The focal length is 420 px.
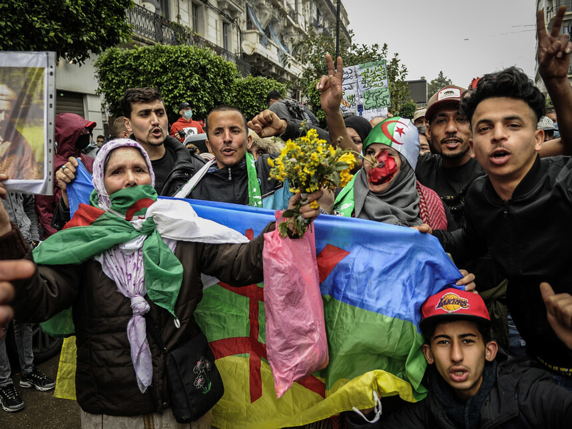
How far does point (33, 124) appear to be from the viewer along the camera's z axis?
1777 mm

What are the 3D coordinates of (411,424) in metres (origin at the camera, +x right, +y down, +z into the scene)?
(0.61, 1.01, 2.02)

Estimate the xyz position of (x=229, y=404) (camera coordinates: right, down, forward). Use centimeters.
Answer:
(-32, 107, 237)

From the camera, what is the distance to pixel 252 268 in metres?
1.93

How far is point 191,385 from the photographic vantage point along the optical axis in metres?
1.86

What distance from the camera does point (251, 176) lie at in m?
2.92

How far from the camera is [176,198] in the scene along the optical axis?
2788 millimetres

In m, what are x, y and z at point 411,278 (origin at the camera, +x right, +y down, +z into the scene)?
(0.64, 0.33, 2.13)

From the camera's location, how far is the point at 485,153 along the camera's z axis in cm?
183

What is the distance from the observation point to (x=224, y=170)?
9.95 ft

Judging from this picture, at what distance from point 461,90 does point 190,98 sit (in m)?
10.6

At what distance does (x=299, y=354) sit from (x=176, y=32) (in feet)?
56.0

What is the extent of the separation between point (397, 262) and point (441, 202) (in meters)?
0.69

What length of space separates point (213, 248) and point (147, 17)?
17.3 metres

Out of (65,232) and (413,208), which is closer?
(65,232)

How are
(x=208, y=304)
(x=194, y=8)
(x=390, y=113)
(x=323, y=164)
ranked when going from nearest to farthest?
(x=323, y=164), (x=208, y=304), (x=390, y=113), (x=194, y=8)

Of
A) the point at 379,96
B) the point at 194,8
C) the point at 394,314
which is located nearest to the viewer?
the point at 394,314

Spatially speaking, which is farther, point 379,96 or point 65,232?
point 379,96

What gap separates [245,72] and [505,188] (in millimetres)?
25966

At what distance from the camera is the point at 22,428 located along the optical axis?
3.18 metres

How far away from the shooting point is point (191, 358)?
190 centimetres

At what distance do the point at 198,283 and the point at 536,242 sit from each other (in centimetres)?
152
